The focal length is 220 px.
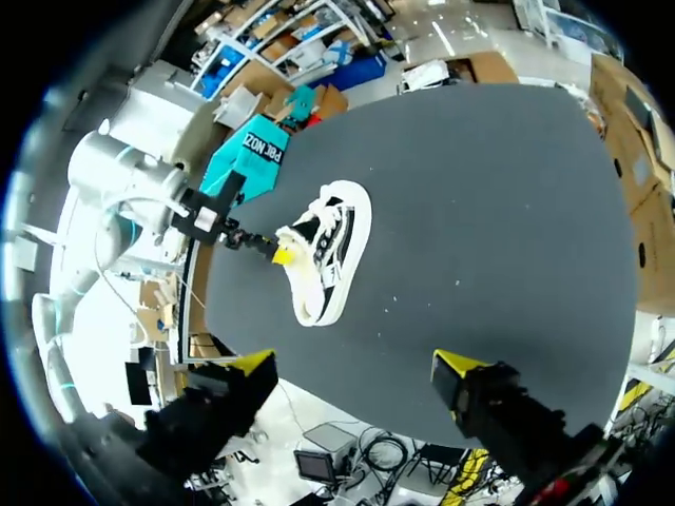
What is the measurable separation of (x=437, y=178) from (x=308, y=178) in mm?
319

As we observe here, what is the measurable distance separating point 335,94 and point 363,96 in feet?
0.871

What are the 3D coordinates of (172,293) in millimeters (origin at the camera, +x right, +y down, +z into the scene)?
(-1254, 167, 1162)

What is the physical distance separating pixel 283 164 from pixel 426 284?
21.74 inches

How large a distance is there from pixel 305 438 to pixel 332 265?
3.454ft

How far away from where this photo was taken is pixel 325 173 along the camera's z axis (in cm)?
47.9

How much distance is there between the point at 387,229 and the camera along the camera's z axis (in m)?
0.362

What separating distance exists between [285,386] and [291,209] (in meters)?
1.417

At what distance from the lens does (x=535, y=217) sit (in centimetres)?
23.1

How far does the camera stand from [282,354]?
0.445 metres

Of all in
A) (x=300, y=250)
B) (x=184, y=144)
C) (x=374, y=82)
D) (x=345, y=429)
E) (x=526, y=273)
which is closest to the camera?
(x=526, y=273)

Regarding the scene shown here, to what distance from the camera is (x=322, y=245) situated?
0.323 meters

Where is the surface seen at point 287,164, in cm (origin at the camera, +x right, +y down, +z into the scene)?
(-19.3, -31.2, 58.8)

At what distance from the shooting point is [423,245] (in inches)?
12.73

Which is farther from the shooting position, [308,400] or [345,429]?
[308,400]

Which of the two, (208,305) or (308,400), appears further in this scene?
(308,400)

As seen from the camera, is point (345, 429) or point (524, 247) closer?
point (524, 247)

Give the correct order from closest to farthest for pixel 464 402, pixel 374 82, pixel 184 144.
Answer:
pixel 464 402 < pixel 184 144 < pixel 374 82

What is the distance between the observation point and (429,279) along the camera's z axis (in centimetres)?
30.9

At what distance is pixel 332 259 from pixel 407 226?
13.1cm

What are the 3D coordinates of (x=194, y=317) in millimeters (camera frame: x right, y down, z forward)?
(-1217, 372, 1365)

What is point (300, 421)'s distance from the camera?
1.302m

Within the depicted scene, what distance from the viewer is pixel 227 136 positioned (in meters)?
1.704
